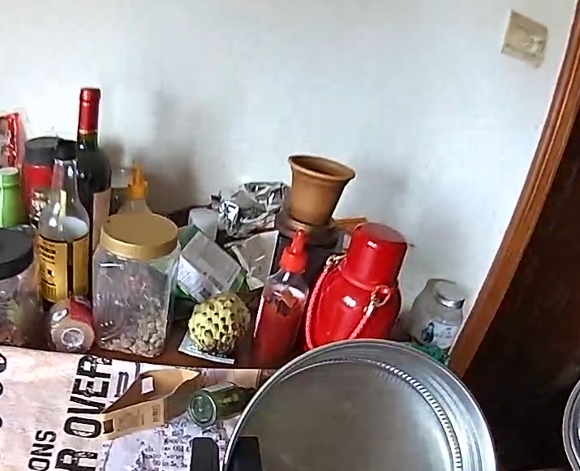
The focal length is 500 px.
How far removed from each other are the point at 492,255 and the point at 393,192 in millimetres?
282

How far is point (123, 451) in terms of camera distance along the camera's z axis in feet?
1.425

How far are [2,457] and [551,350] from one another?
1803 mm

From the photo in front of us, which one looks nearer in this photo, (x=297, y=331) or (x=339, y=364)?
(x=339, y=364)

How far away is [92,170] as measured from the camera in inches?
23.10

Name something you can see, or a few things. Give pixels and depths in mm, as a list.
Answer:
- red flask (358,284): 546 mm
- clay vase (319,187): 600 mm
- round metal lid (370,463): 132 mm
- desk (33,455): 400 mm

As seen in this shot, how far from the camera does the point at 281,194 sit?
0.835 meters

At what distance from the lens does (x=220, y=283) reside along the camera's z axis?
65.7 cm

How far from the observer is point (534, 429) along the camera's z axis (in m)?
1.665

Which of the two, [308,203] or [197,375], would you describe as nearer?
[197,375]

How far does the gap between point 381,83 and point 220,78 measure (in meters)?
0.258

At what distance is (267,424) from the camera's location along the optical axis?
0.131 metres

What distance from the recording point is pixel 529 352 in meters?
1.750

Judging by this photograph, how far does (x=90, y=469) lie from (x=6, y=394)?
0.457ft

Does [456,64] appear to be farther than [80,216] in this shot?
Yes

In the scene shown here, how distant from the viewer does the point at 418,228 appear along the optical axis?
0.928 metres

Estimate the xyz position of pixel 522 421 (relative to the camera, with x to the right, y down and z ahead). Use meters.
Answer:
(0.944, 0.685, 1.724)

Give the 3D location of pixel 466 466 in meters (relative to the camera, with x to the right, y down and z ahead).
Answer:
(0.054, 0.066, 0.130)
